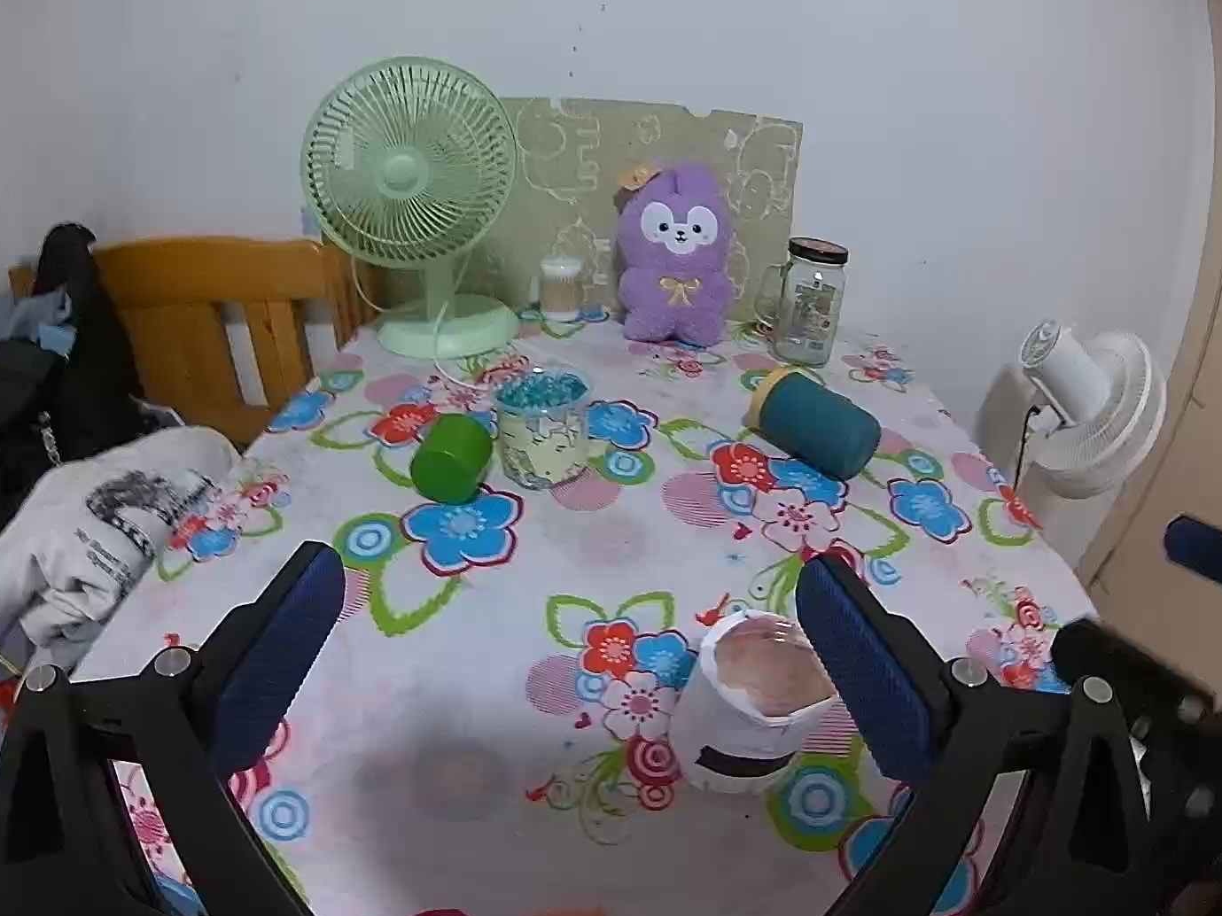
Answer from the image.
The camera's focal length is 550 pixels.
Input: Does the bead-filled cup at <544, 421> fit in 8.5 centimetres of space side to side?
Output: yep
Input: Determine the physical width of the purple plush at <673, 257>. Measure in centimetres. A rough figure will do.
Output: Just about 13 centimetres.
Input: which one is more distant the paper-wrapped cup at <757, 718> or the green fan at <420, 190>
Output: The green fan.
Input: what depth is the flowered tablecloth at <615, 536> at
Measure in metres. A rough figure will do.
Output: About 0.36 metres.
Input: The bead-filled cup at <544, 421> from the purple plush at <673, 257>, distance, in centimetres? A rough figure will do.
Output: I'd say 33 centimetres.
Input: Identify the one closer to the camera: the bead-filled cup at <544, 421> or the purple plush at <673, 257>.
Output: The bead-filled cup is the nearer one.
